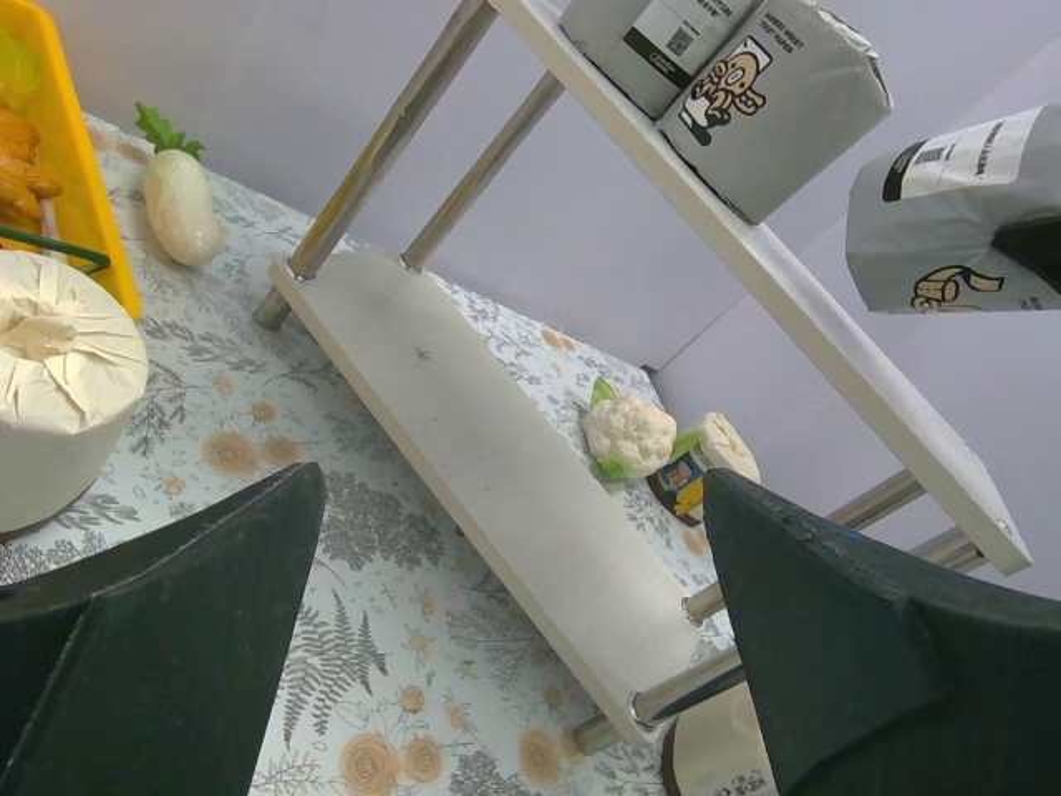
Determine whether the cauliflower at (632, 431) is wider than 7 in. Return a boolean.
False
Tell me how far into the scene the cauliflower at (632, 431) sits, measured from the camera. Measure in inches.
32
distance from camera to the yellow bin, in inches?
18
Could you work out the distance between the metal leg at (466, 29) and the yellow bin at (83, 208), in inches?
12
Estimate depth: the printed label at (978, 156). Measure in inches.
14
